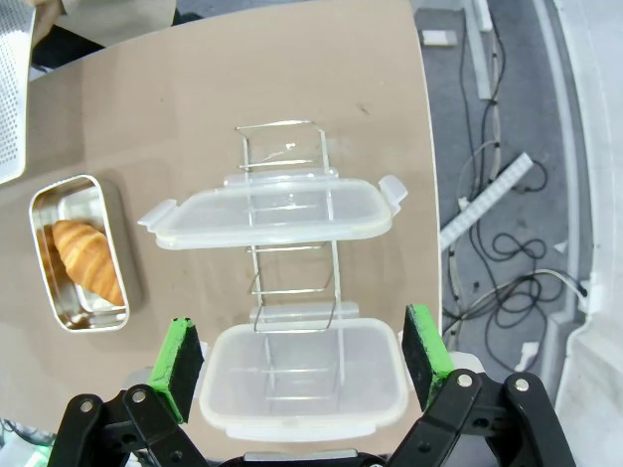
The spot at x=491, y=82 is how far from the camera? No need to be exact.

1.18 m

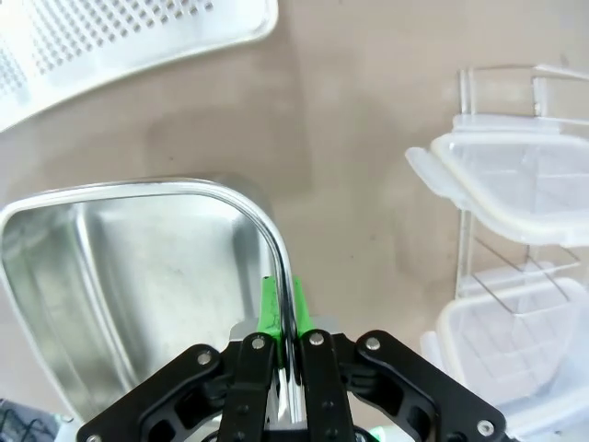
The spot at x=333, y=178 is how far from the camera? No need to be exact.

0.29 m

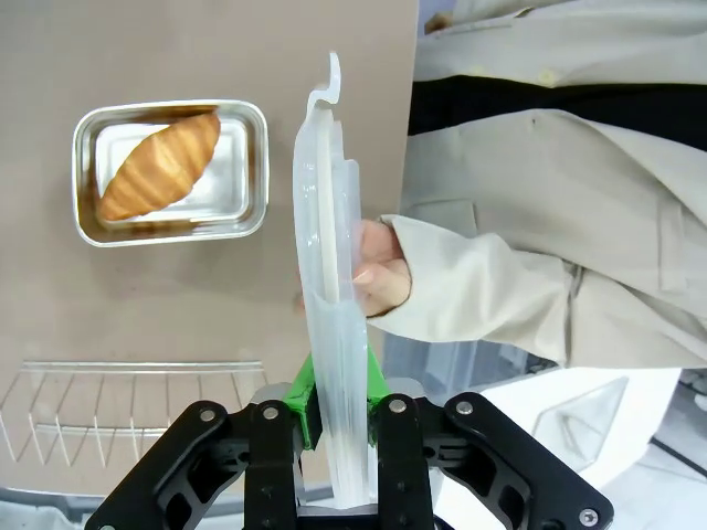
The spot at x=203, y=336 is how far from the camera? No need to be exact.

0.43 m

